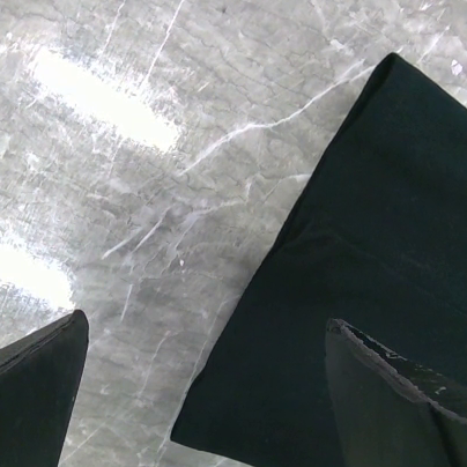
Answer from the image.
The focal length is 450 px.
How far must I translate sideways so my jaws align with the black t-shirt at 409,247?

109 millimeters to the right

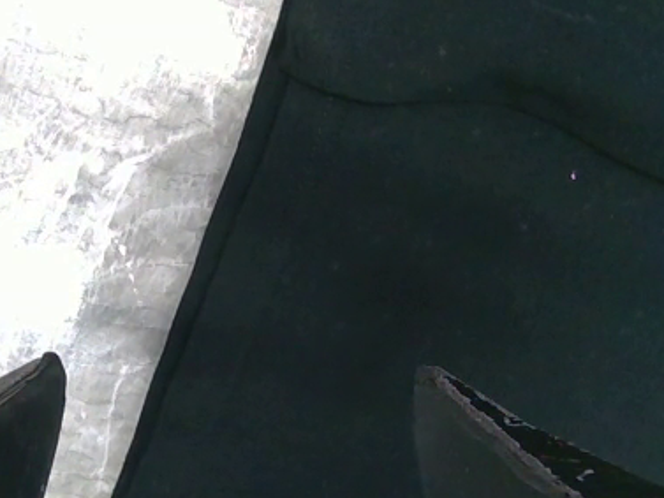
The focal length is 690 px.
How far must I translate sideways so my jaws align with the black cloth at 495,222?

78 millimeters to the right

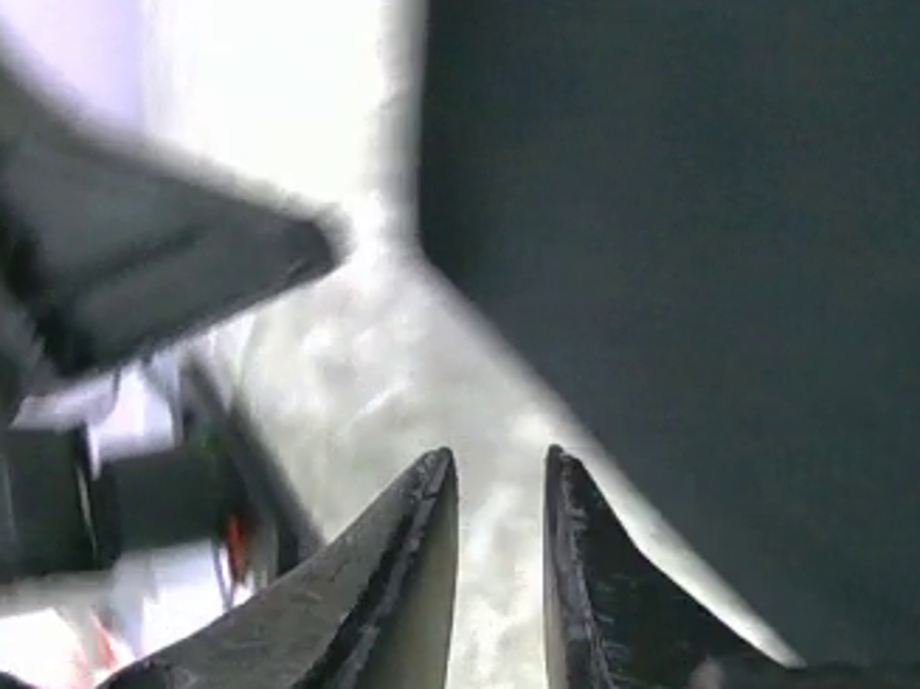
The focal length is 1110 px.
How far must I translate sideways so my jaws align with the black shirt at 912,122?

60 millimeters to the right

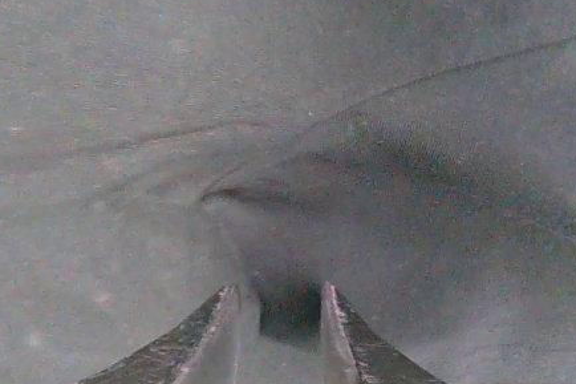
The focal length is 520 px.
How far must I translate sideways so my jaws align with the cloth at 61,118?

57 millimeters to the left

